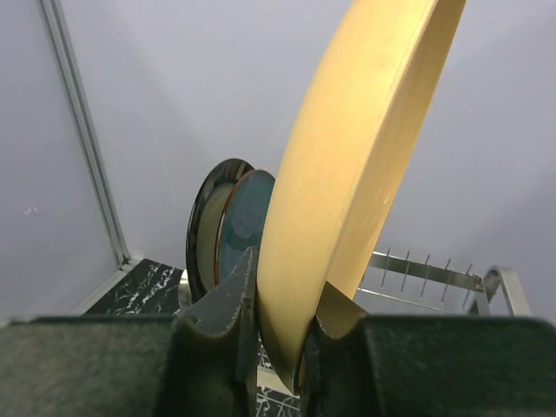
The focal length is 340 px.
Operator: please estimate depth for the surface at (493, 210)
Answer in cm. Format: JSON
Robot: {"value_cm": 60.5}
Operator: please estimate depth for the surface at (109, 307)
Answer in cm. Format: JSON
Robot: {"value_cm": 88.5}
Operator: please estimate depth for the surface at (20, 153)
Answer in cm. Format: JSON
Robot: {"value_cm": 71.2}
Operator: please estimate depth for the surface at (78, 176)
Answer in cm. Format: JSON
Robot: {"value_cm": 85.8}
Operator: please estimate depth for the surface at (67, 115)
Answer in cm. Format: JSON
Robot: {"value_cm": 79.0}
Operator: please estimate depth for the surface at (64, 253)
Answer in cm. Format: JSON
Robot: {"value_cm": 87.0}
